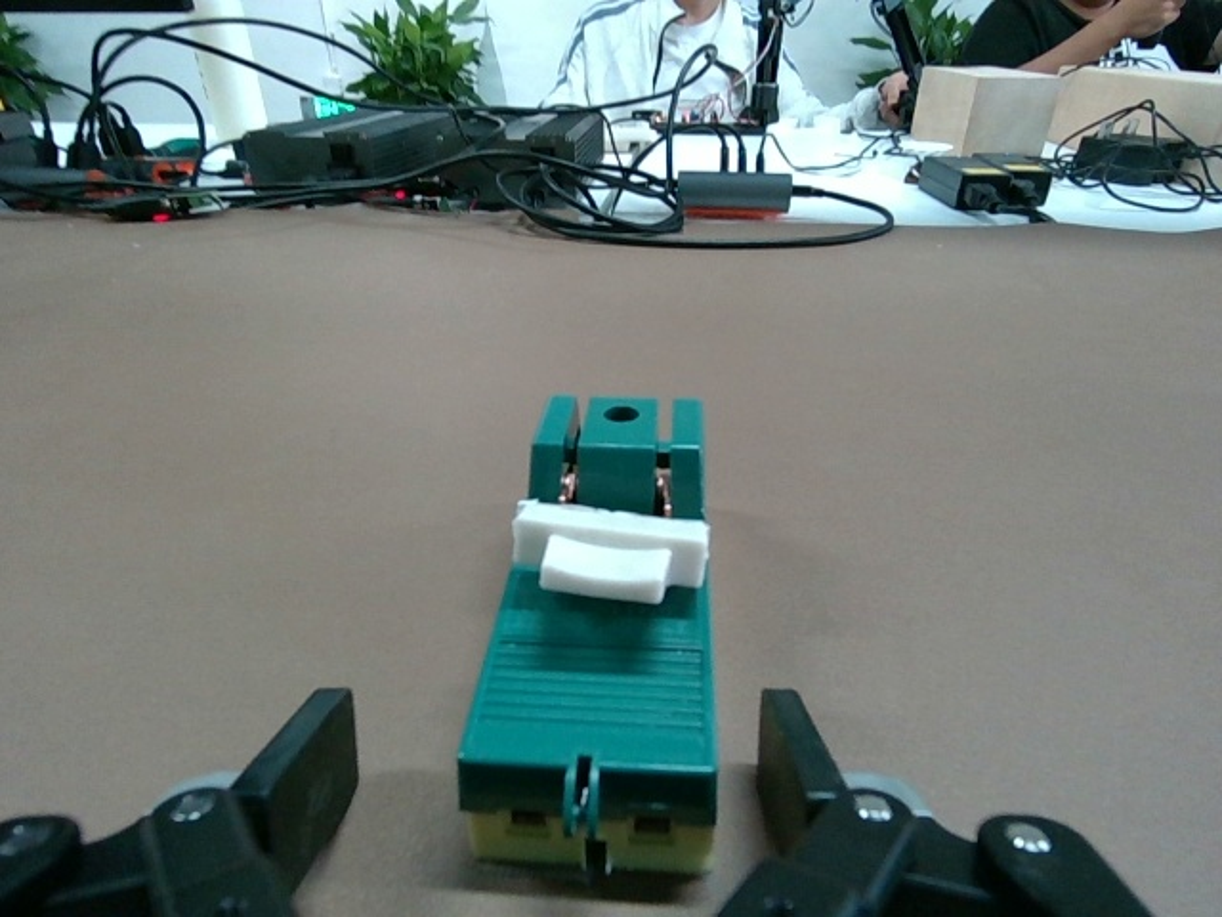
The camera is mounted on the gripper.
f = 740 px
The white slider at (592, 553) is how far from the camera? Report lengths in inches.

5 in

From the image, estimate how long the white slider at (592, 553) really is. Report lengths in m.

0.04 m

